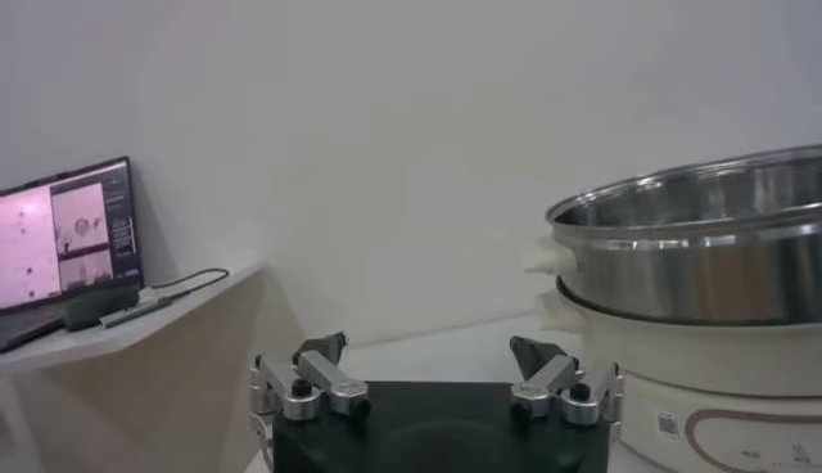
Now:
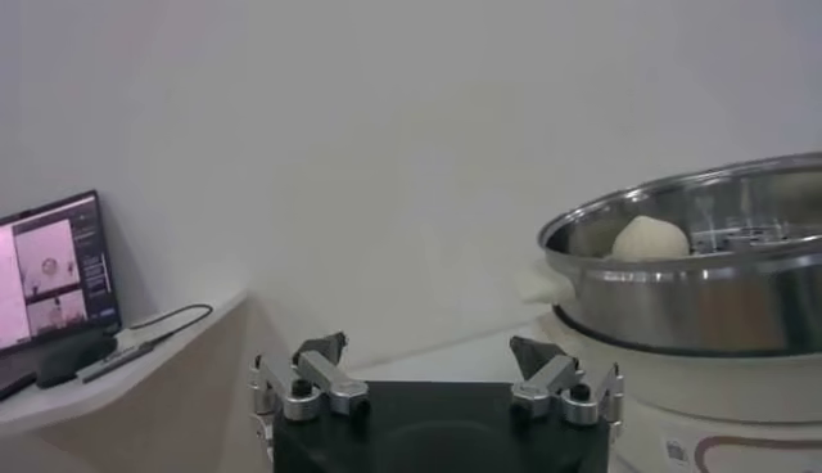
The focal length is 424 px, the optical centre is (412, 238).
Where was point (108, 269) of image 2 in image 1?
[135, 232]
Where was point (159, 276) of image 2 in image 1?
[182, 243]
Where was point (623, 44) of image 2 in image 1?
[649, 36]
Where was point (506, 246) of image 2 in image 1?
[519, 233]
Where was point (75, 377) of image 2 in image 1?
[98, 323]
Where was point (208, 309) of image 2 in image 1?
[225, 272]
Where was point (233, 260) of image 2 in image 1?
[252, 231]
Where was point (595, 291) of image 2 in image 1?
[597, 260]
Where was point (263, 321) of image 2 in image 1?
[277, 293]
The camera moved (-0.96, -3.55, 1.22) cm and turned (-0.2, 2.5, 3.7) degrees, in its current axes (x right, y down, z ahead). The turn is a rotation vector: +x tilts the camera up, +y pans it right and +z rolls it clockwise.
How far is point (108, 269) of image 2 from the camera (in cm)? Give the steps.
In image 1: (135, 232)
Lens distortion: small
With the camera's turn undone = (135, 232) rotated by (0.2, -2.5, -3.7) degrees = (108, 249)
Parallax in y = 249 - 269 = -20 px
Pixels from centre = 249 - 238 = 11 px
Depth = (focal length * move down - pixels from centre * move ahead) / parallax = (424 * (-3.55) - 11 * 1.22) / (-20) = (-1505.2 - 13.42) / (-20) = -1518.62 / (-20) = 75.9 cm
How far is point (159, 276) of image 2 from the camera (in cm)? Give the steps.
In image 1: (182, 243)
Lens distortion: small
With the camera's turn undone = (182, 243) rotated by (0.2, -2.5, -3.7) degrees = (158, 257)
Parallax in y = 257 - 276 = -19 px
Pixels from centre = 257 - 238 = 19 px
Depth = (focal length * move down - pixels from centre * move ahead) / parallax = (424 * (-3.55) - 19 * 1.22) / (-19) = (-1505.2 - 23.18) / (-19) = -1528.38 / (-19) = 80.4 cm
